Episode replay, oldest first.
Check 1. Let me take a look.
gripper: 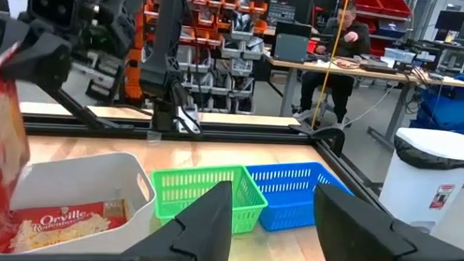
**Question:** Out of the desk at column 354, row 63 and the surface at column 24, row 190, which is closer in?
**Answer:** The surface at column 24, row 190

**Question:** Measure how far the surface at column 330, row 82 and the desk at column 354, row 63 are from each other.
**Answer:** 11.5 inches

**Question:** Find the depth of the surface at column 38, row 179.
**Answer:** 15.9 inches

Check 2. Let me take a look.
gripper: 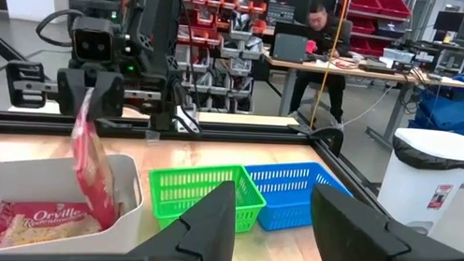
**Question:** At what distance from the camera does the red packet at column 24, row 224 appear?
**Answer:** 13.6 inches

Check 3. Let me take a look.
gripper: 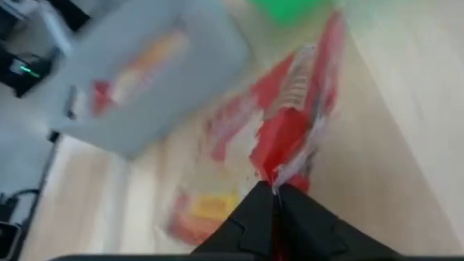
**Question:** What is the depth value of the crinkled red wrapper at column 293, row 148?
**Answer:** 4.3 inches

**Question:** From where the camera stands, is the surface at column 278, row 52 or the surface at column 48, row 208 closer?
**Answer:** The surface at column 278, row 52

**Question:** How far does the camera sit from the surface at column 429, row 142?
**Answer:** 6.0 inches

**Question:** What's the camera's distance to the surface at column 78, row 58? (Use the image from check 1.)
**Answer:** 14.3 inches

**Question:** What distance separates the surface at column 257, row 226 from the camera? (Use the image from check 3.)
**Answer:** 2.7 inches

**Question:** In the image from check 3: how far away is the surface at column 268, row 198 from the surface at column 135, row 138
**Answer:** 9.2 inches

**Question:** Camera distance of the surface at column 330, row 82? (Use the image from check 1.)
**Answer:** 109.0 inches

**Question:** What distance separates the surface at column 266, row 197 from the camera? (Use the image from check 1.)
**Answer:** 20.7 inches

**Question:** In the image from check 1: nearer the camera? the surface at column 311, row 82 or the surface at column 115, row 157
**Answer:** The surface at column 115, row 157

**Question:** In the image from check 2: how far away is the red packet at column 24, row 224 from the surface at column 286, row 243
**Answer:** 13.1 inches

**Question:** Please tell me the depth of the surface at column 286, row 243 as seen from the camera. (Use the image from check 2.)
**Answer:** 17.0 inches

